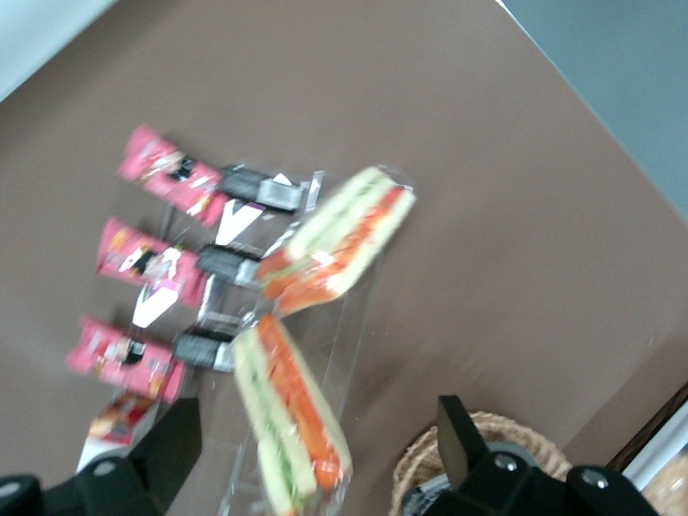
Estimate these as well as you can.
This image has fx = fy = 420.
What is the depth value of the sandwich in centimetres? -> 27.6cm
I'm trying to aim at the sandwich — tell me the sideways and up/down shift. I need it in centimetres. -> Right 0.1cm / up 4.8cm
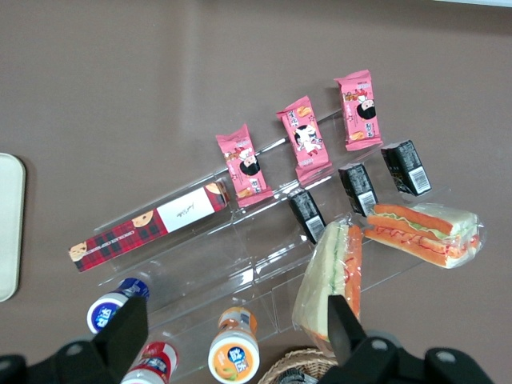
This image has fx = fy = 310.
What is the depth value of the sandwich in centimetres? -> 32.5cm
